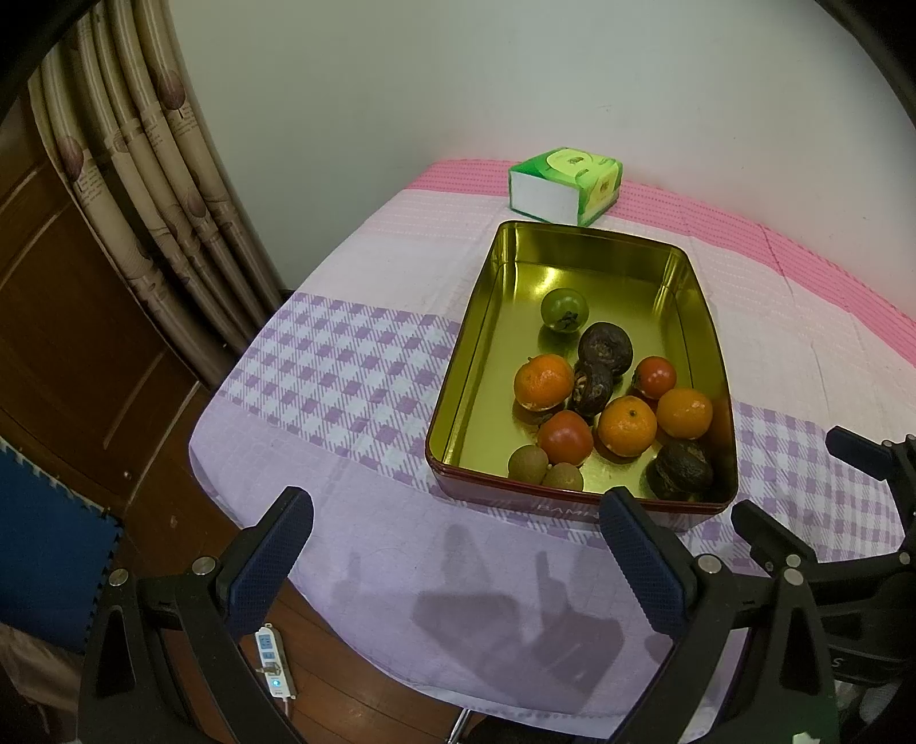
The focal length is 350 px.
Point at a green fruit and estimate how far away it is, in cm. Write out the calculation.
Position in the image: (564, 308)
Endpoints: (562, 332), (567, 288)
Span in pixels = √((567 − 562)² + (332 − 288)²) = 44 px
Actual span ≈ 3.3 cm
Depth = focal length × actual span ÷ span in pixels = 350 × 3.3 ÷ 44 = 26.2 cm
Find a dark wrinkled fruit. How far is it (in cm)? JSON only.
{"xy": [605, 344], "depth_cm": 23.1}
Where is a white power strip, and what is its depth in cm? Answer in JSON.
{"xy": [268, 641], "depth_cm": 54.8}
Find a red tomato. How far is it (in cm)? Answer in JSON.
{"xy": [653, 378], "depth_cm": 21.2}
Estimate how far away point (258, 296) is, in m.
1.016
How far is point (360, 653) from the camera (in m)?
0.168
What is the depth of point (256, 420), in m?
0.263
